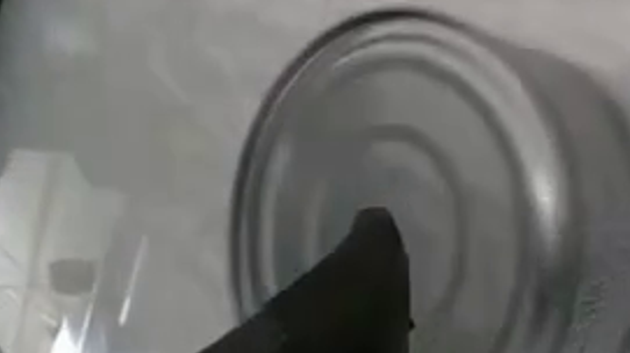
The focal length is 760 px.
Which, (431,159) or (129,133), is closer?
(431,159)

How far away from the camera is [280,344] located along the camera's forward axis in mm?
70

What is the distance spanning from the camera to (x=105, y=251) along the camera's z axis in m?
0.291

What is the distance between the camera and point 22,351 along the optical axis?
1.102 ft

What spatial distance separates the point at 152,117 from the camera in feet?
0.897

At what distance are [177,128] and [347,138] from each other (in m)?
0.132

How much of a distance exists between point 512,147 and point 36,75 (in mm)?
278

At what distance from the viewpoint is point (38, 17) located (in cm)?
35.1

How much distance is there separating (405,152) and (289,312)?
6.0cm

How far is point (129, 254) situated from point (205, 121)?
6.0cm

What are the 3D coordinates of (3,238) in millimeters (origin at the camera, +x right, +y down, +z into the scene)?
(-132, 25, 358)

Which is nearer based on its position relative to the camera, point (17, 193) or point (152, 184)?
point (152, 184)

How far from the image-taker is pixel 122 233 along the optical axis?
0.284m

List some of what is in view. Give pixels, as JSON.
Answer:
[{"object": "silver-topped can", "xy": [421, 258]}]

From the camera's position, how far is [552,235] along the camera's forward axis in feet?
0.376

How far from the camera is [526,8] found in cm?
15.8

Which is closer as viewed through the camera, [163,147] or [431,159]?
[431,159]

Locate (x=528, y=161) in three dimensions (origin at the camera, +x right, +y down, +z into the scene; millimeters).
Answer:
(34, -2, 116)
